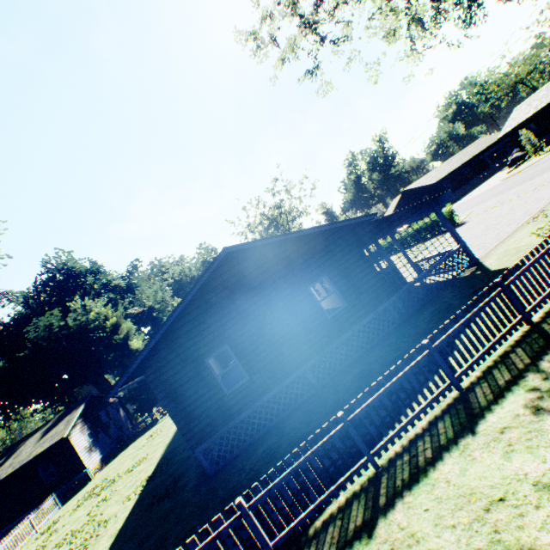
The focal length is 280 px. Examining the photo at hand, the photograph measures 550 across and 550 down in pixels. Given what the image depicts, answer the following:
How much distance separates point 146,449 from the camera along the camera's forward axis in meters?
21.2

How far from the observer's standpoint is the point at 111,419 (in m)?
30.3

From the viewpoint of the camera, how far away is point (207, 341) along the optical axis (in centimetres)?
1073

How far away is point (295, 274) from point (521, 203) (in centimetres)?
1654

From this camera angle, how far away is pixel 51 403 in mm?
33938

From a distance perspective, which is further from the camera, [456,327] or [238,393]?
[238,393]

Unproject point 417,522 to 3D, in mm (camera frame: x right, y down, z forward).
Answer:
(2156, 3758, 4168)

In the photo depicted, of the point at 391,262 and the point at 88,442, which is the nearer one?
the point at 391,262

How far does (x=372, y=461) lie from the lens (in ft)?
18.2

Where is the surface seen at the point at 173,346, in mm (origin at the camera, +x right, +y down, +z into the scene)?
(-3900, 2748, 10531)

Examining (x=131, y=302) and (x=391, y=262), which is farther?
(x=131, y=302)

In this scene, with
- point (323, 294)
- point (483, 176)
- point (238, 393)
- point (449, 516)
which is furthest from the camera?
point (483, 176)

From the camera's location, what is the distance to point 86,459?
23.9 m

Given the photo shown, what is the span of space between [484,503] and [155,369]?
9.83 m

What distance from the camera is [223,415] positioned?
34.0 ft

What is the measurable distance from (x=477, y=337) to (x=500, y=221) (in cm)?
1440

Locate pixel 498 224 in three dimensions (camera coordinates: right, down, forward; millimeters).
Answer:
(13254, -2988, 16344)

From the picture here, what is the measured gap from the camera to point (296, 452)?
5477 millimetres

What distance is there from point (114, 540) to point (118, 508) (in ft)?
11.5

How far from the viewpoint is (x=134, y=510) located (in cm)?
1162

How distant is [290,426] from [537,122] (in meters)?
50.9

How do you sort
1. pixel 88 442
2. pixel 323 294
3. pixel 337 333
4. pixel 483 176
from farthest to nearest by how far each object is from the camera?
1. pixel 483 176
2. pixel 88 442
3. pixel 323 294
4. pixel 337 333

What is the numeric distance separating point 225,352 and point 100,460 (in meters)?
14.5
